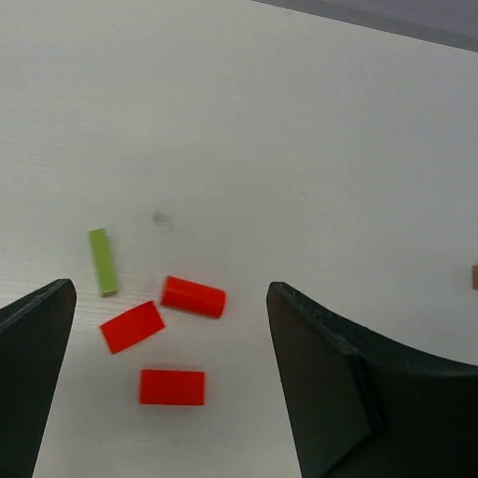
Query: What lateral offset separates the red block at column 141, row 321 from the gripper's fingertips? (in m)
Result: Left: 0.028 meters
Query: fingertips—the red round stick at column 187, row 296 distance? (in m)
Result: Roughly 0.158 meters
